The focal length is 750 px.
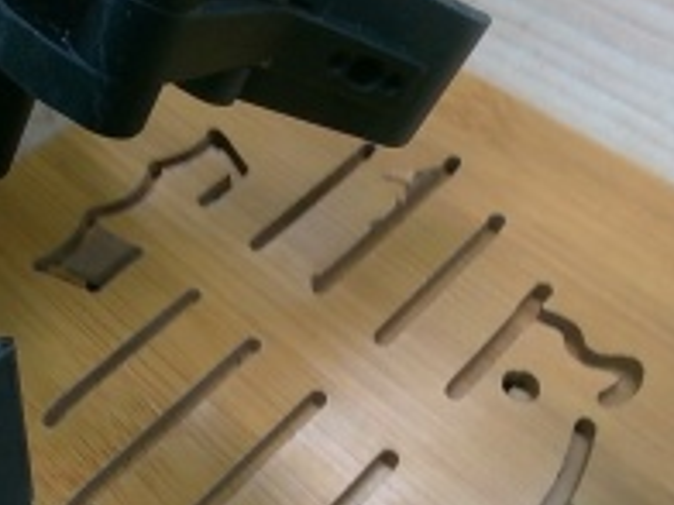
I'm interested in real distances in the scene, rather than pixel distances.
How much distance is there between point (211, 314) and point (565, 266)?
64 millimetres

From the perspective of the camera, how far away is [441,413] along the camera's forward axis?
0.120 meters

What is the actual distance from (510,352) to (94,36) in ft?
0.274

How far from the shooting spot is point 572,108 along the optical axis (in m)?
0.176

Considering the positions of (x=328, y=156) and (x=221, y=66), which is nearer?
(x=221, y=66)

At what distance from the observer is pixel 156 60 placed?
7.7 centimetres

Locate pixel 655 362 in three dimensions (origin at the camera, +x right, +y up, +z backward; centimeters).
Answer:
(5.3, -1.8, -12.4)

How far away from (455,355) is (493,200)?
34mm

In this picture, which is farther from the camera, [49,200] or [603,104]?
[603,104]

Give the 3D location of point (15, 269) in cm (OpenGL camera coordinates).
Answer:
(-6.1, -0.3, -13.8)

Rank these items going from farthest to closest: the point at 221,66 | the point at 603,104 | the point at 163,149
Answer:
1. the point at 603,104
2. the point at 163,149
3. the point at 221,66

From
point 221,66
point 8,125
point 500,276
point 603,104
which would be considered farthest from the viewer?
point 603,104

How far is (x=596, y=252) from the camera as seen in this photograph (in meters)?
0.136

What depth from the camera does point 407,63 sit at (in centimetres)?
10.8

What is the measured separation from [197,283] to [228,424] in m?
0.028

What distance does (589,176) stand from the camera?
0.146 metres

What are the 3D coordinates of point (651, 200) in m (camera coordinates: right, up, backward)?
(0.058, 0.009, -0.142)

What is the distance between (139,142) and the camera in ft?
0.511

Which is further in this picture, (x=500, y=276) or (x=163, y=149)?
(x=163, y=149)

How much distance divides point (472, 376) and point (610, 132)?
7.7 centimetres

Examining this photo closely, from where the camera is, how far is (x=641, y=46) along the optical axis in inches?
7.41

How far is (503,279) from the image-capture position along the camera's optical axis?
134mm
